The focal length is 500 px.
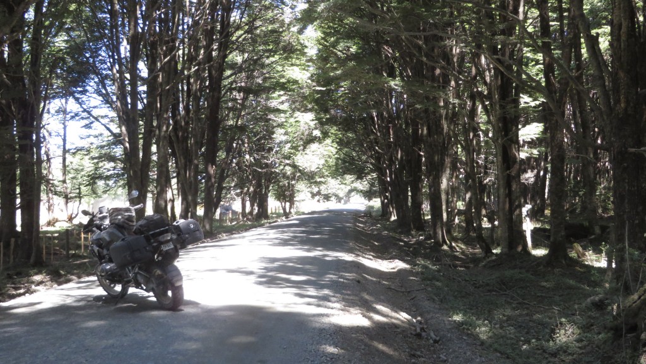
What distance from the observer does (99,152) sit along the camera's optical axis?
28.2 meters

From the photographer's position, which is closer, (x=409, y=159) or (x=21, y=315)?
(x=21, y=315)

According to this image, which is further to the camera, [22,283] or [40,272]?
[40,272]

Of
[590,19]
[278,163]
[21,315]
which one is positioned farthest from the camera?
[278,163]

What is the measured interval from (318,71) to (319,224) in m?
11.8

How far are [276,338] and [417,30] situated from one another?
491 inches

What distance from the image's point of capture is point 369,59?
1673 centimetres

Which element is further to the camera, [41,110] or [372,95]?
[372,95]

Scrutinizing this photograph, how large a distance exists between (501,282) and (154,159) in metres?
25.2

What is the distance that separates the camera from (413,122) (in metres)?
23.9

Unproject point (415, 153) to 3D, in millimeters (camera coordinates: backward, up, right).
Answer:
(-24453, 1402, 4516)

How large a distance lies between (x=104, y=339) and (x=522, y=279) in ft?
29.2

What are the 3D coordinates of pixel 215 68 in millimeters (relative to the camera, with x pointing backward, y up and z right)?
(-22797, 5158, -4899)

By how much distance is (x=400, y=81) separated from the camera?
14.4 m

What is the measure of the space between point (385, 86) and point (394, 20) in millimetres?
3594

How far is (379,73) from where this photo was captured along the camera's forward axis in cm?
2230

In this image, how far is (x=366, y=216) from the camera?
1962 inches

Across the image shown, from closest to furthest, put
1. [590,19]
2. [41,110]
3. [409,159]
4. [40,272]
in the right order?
[40,272] < [41,110] < [590,19] < [409,159]

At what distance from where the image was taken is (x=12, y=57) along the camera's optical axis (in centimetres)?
1298

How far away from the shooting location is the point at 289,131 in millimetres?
32594

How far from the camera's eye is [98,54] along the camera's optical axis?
58.4ft

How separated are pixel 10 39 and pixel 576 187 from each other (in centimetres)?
2492

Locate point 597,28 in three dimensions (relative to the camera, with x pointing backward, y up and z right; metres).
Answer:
(-18.50, 5.68, 10.16)
